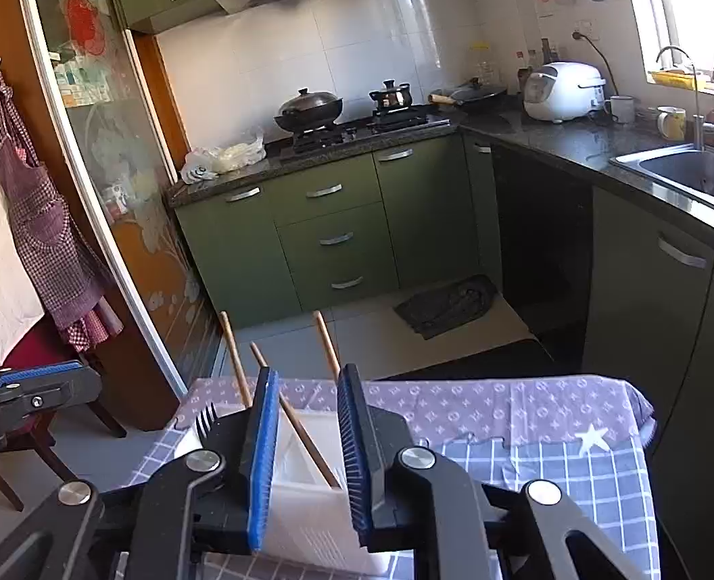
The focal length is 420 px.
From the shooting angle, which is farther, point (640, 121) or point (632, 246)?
point (640, 121)

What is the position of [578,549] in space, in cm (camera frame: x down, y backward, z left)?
(4.6, -5.7, -4.2)

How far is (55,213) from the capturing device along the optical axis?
1001mm

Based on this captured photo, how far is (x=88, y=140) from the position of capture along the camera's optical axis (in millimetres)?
1086

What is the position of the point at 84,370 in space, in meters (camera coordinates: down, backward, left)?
(0.043, -0.178, 0.139)

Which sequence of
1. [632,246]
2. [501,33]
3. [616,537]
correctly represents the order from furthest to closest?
1. [501,33]
2. [632,246]
3. [616,537]

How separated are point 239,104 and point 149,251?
1006mm

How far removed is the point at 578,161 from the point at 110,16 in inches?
73.05

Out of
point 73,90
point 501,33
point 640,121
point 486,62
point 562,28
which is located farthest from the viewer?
point 486,62

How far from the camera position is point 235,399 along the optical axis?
0.552 metres

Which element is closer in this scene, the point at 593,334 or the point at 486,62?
the point at 593,334

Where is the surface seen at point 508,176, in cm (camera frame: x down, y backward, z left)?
(-38.3, -133.8, -53.0)

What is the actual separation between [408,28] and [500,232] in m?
1.219

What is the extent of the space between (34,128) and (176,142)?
0.954 m

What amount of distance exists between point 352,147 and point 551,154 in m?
0.860

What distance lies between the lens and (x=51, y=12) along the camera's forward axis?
2.831ft

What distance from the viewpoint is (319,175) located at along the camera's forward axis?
1656mm

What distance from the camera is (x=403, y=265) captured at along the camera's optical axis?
1912 mm

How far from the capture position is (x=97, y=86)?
3.820ft

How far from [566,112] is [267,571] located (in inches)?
60.21

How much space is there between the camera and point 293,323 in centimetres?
200.2

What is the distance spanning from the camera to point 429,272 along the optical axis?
1.951 metres

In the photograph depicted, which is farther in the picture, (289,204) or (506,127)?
(289,204)
